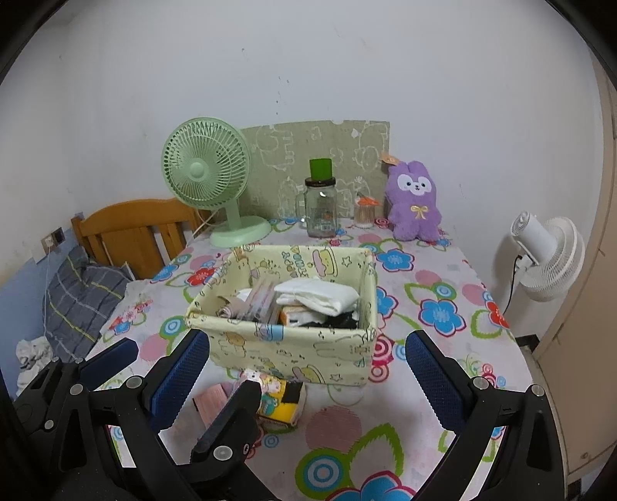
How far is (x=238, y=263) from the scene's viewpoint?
1.082ft

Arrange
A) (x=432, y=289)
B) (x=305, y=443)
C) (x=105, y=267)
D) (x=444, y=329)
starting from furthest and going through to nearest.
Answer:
(x=105, y=267) → (x=432, y=289) → (x=444, y=329) → (x=305, y=443)

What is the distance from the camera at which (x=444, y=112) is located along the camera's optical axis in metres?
0.465

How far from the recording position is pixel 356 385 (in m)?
0.240

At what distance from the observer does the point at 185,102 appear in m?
0.529

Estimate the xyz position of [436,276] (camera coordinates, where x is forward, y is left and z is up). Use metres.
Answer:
(0.399, -0.244, -0.022)

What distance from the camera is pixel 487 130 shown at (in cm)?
45.5

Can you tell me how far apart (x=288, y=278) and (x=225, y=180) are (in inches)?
10.24

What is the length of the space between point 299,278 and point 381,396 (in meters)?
0.179

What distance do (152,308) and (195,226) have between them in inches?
15.54

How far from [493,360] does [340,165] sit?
569 mm

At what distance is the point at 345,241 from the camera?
1.770 ft

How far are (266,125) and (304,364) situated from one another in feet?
1.962

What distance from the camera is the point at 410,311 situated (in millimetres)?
332

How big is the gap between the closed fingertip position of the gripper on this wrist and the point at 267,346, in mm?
106

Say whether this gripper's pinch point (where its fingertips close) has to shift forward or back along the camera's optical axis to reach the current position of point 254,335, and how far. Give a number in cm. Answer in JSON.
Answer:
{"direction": "forward", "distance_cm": 7.8}

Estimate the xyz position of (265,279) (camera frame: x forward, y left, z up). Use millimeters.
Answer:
(307, 53, -20)

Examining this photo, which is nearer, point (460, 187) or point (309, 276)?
point (309, 276)

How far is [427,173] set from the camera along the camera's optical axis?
0.527 m

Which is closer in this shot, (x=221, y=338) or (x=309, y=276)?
(x=221, y=338)

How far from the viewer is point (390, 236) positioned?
54.9 centimetres

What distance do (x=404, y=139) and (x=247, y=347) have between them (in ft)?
1.996

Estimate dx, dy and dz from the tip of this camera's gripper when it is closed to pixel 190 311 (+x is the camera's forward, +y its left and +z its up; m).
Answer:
(0.093, 0.122, -0.013)

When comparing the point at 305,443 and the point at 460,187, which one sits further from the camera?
the point at 460,187

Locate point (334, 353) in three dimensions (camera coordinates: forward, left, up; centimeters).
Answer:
(20.6, -2.6, -8.2)

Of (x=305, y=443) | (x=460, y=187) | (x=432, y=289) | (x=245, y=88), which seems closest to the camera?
(x=305, y=443)

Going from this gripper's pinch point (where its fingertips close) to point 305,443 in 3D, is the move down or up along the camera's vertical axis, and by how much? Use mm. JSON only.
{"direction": "down", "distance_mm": 141}
